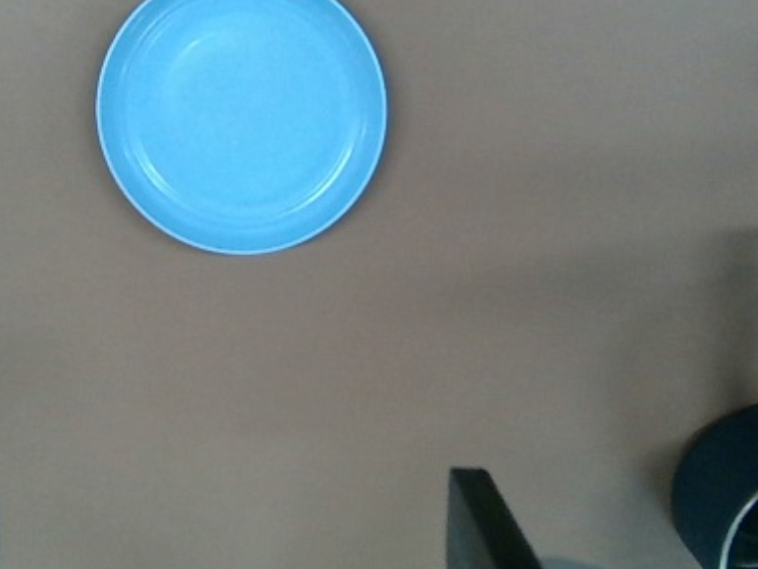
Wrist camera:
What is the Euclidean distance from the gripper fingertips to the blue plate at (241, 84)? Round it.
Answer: 16 inches.
